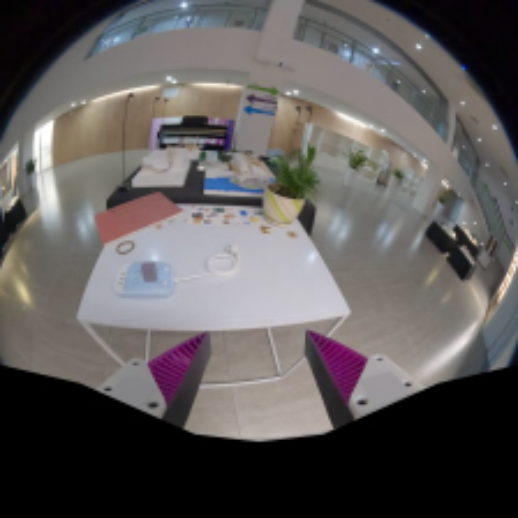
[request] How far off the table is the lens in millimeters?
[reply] The camera is at 449 mm.
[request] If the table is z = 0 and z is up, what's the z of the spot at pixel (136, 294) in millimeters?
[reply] Its height is 21 mm.
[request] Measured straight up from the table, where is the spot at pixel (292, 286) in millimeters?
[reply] Its height is 0 mm.
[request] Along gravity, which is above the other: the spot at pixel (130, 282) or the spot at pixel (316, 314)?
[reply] It's the spot at pixel (130, 282).
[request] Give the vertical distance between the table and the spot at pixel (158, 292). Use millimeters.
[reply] Its height is 23 mm.
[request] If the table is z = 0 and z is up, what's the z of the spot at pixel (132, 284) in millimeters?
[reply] Its height is 31 mm.
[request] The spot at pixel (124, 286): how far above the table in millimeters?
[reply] It's 28 mm up.
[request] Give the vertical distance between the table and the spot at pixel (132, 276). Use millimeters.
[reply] Its height is 33 mm.
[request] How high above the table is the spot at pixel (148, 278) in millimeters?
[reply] Its height is 42 mm.
